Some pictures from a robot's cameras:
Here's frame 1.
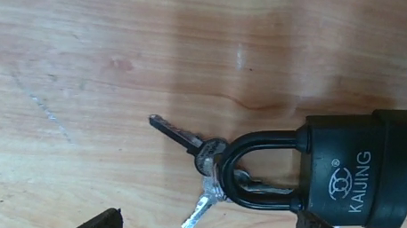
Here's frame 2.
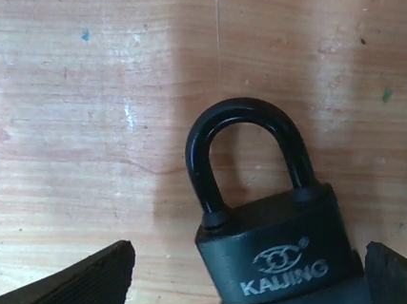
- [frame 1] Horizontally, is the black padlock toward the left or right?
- right
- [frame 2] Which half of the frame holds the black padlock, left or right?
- right
